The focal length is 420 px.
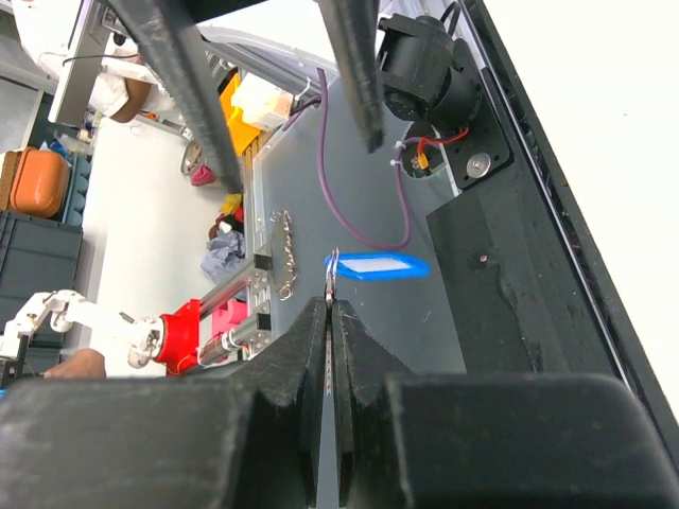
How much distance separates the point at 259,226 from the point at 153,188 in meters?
1.860

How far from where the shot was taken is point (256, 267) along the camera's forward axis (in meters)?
0.780

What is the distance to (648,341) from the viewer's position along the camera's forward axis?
1.036 feet

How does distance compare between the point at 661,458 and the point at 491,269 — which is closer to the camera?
the point at 661,458

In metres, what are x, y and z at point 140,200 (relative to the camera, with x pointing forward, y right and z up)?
(2.354, -1.115, 0.295)

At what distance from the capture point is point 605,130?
37.2 cm

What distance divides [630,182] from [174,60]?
376 millimetres

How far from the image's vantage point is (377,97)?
11.8 centimetres

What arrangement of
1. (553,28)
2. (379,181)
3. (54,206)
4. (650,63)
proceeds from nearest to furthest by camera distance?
(650,63) → (553,28) → (379,181) → (54,206)

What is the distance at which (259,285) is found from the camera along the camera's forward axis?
79.2 cm

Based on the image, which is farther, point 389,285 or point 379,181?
point 379,181

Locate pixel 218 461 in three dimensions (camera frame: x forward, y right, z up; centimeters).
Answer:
(3.1, -0.9, -1.6)

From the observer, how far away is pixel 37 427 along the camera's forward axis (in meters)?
0.031

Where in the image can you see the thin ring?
(332, 263)

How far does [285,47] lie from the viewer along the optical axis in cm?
43.3

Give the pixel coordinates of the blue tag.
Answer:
(378, 265)

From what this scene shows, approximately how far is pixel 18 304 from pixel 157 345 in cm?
123.9

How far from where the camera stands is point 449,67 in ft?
1.467

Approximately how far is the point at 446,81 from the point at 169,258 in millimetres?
2146
